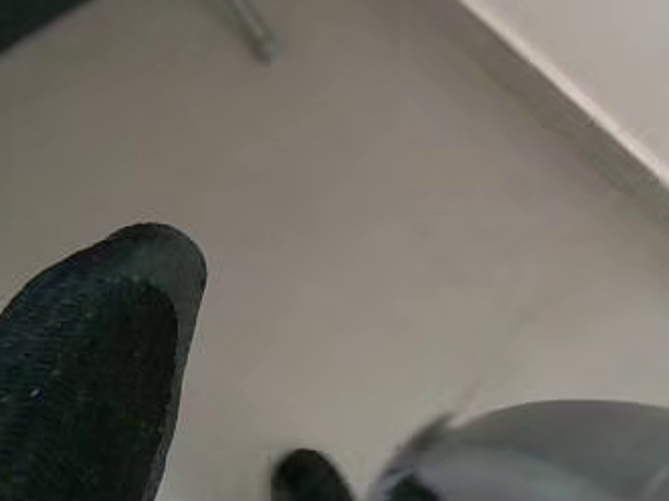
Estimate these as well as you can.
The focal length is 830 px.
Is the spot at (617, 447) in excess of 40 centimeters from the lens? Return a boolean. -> false
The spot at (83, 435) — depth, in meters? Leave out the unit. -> 0.073
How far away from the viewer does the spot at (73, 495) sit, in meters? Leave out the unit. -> 0.071
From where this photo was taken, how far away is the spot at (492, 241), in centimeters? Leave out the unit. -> 98.1
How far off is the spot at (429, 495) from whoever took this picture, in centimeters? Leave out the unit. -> 44.4
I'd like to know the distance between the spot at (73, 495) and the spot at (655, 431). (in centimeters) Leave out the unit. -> 30.1
